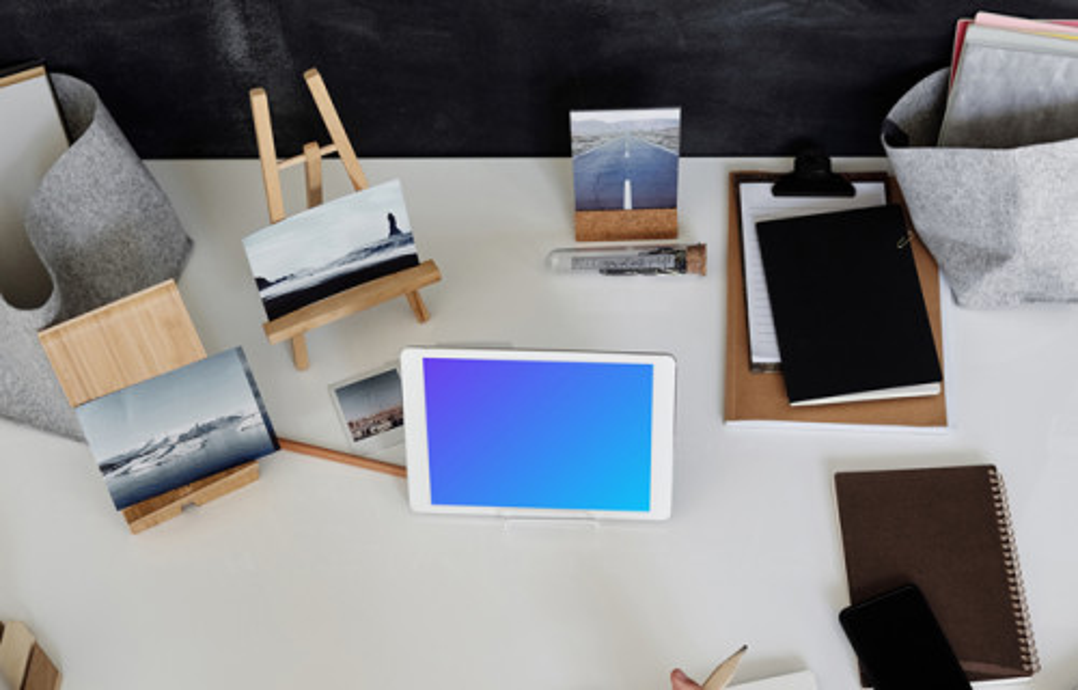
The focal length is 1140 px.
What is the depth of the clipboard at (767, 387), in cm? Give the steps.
Opposite edges: (850, 173), (850, 425)
Actual span ~ 27.3 cm
Apparent span = 425 - 173 = 252 px
Depth = focal length * actual span / apparent span = 1140 * 27.3 / 252 = 123.5 cm
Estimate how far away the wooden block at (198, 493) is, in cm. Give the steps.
Opposite edges: (126, 523), (259, 470)
Actual span ~ 15.0 cm
Apparent span = sqrt((259 - 126)**2 + (523 - 470)**2) = 143 px
Depth = focal length * actual span / apparent span = 1140 * 15.0 / 143 = 119.6 cm
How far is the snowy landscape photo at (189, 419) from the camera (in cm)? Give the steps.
Opposite edges: (95, 461), (262, 398)
Actual span ~ 18.3 cm
Apparent span = sqrt((262 - 95)**2 + (461 - 398)**2) = 178 px
Depth = focal length * actual span / apparent span = 1140 * 18.3 / 178 = 117.2 cm
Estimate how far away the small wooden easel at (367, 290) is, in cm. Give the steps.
Opposite edges: (316, 68), (416, 319)
Actual span ~ 29.7 cm
Apparent span = sqrt((416 - 316)**2 + (319 - 68)**2) = 270 px
Depth = focal length * actual span / apparent span = 1140 * 29.7 / 270 = 125.4 cm
